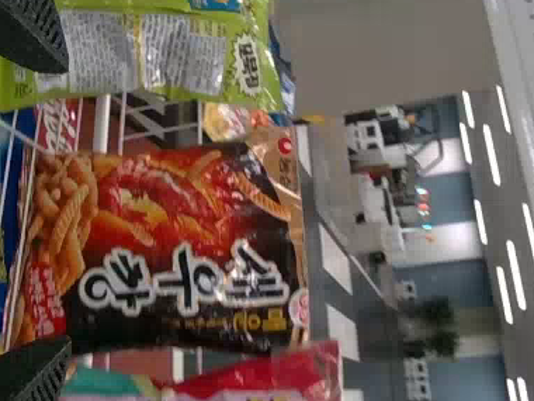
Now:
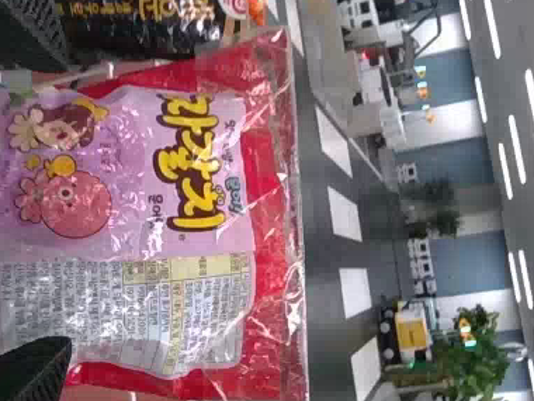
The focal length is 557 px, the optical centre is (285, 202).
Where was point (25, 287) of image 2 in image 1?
out of view
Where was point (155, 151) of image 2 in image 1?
out of view
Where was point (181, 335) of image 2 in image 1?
out of view
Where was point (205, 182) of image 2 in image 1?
out of view
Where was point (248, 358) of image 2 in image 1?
out of view
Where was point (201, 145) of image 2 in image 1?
out of view
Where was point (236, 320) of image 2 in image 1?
out of view
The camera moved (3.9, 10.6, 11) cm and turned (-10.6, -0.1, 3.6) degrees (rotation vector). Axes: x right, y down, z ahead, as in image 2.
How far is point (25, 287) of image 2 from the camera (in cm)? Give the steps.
In image 1: out of view, so can't triangulate
Estimated depth ≈ 20.7 cm
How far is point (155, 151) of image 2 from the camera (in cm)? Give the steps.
In image 1: out of view, so can't triangulate
Estimated depth ≈ 22.9 cm
